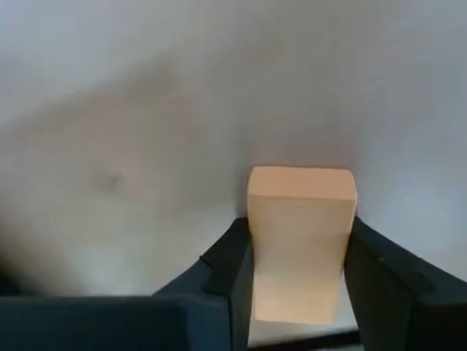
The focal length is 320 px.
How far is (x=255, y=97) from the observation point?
0.313 feet

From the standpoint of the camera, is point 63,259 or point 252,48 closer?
point 252,48

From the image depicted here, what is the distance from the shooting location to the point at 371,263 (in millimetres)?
69

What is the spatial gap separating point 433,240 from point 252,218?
8.4 cm

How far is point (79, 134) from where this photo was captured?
112mm

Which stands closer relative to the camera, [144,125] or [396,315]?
[396,315]

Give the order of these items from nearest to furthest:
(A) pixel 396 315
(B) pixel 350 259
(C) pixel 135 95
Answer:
(A) pixel 396 315 → (B) pixel 350 259 → (C) pixel 135 95

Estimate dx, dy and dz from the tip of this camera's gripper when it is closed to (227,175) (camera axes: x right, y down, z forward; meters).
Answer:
(-0.023, -0.021, 0.007)

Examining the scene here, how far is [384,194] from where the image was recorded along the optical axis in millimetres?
112

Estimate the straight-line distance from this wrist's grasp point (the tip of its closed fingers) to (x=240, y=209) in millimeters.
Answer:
25

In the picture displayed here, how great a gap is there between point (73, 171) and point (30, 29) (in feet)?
0.162

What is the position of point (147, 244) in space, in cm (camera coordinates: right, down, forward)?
(-3.8, 3.1, 14.4)

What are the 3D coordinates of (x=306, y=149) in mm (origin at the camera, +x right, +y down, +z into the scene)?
(24, -9, 104)

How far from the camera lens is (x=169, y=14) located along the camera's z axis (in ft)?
0.277

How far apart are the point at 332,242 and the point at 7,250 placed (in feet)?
0.467

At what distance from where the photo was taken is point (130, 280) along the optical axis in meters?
0.162

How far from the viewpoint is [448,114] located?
3.55 inches

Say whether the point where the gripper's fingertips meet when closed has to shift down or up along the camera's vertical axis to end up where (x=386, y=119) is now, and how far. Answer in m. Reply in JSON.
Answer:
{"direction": "up", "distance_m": 0.038}

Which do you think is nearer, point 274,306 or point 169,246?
point 274,306

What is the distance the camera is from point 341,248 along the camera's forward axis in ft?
0.294

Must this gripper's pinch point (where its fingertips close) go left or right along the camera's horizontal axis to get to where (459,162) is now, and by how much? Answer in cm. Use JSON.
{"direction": "right", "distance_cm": 5.6}

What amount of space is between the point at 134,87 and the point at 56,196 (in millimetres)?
62

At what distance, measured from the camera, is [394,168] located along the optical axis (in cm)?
10.4

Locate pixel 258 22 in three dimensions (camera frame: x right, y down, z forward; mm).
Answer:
(7, -40, 83)

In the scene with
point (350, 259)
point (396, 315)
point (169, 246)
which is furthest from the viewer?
point (169, 246)

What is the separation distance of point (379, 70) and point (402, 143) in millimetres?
27
